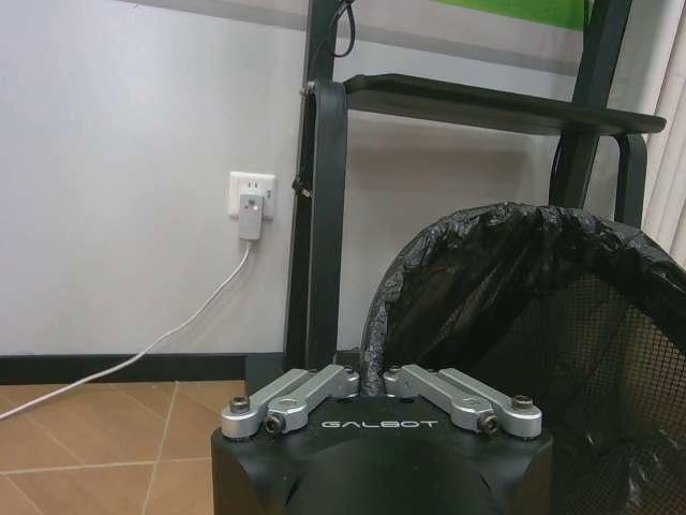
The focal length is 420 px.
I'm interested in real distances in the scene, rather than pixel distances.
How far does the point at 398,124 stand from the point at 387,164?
0.079 m

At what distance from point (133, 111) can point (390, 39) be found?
48.6 cm

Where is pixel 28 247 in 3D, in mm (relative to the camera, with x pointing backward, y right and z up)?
(-757, -571, 28)

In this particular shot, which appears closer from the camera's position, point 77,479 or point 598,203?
point 77,479

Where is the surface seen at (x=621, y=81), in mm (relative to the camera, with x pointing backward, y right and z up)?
(-843, 560, 367)

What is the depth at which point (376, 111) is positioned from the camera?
734mm

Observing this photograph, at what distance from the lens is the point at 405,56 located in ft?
2.645

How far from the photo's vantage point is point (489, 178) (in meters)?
0.912

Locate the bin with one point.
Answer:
[515, 311]

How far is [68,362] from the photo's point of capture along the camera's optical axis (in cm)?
82.1

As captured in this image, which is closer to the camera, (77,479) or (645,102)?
(77,479)

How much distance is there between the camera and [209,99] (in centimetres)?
75.4

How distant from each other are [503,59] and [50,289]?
990mm

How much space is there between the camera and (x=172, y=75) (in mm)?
731

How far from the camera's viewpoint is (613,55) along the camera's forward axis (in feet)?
2.526

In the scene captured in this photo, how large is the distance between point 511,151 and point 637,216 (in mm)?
289

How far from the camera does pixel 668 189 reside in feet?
2.743

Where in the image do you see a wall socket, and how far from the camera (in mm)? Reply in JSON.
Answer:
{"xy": [249, 181], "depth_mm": 802}
